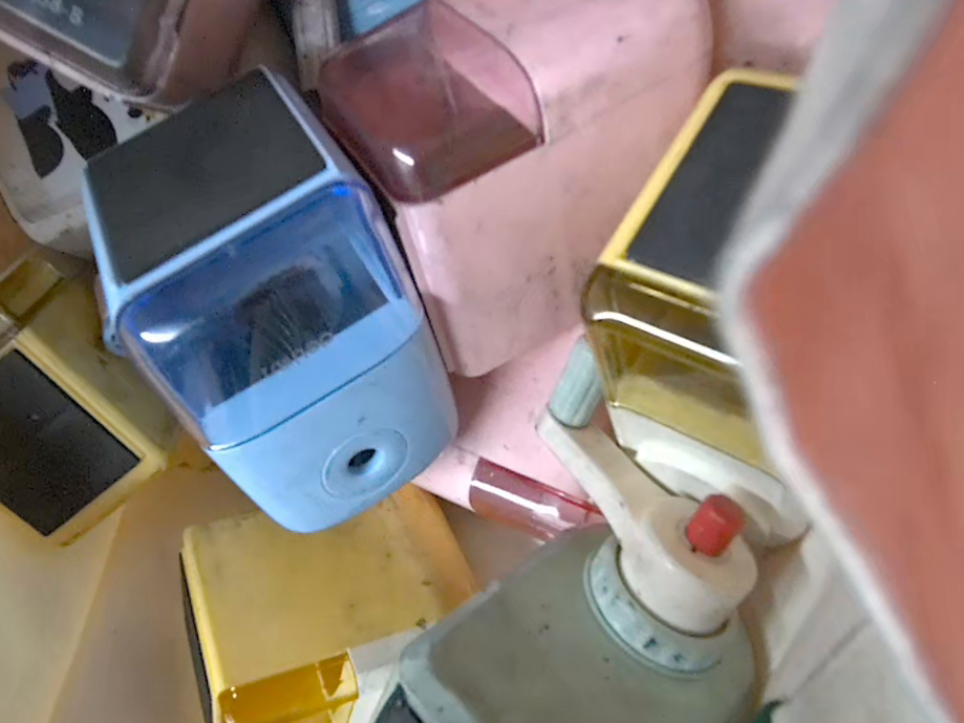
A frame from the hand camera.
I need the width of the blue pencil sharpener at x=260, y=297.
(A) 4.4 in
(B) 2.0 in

B

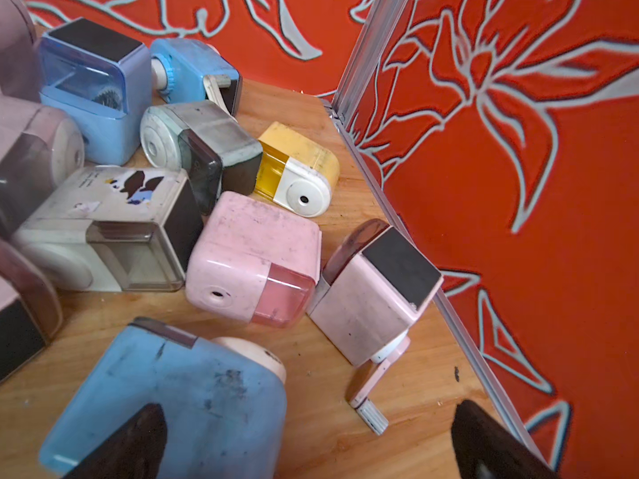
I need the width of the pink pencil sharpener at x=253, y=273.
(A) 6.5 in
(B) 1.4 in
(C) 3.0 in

C

